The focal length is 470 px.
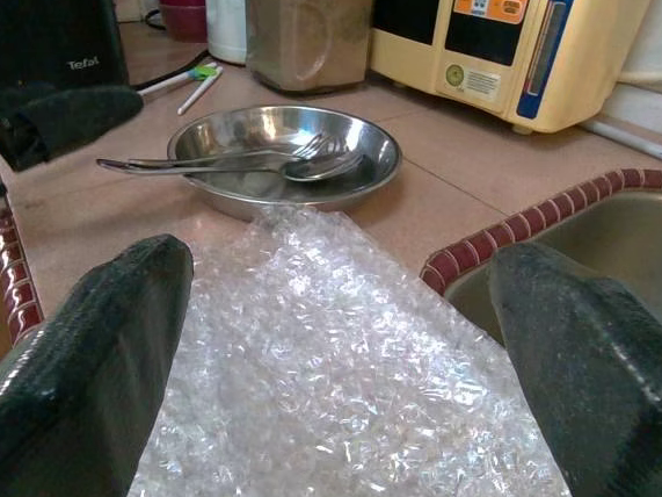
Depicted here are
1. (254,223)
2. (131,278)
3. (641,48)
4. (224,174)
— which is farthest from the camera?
(641,48)

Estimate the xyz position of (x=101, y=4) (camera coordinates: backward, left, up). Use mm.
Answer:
(-379, 194, 206)

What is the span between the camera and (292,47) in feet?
1.47

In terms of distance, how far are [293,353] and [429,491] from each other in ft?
0.22

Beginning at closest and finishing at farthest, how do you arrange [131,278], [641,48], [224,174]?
[131,278], [224,174], [641,48]

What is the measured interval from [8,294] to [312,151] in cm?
22.3

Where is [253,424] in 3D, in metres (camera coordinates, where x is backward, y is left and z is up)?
(-0.155, 0.026, -0.058)

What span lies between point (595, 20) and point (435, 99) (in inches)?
6.89

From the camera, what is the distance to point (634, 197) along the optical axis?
1.258ft

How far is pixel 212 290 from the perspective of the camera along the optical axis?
20.7 centimetres

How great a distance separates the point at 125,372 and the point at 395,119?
42.3 centimetres

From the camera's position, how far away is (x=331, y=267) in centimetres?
20.7

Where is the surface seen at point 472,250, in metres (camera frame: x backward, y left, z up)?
(-0.293, -0.087, -0.001)

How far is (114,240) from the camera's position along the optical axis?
0.27m

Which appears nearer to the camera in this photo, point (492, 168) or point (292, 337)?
point (292, 337)

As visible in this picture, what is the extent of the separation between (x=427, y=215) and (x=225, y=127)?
16.9 cm

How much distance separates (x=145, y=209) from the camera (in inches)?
11.90

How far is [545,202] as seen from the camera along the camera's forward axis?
13.41 inches

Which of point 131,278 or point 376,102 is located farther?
point 376,102

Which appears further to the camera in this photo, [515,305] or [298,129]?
[298,129]

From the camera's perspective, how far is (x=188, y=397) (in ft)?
0.53

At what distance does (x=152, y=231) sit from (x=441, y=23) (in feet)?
1.04

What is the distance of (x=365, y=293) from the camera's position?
19.4 centimetres
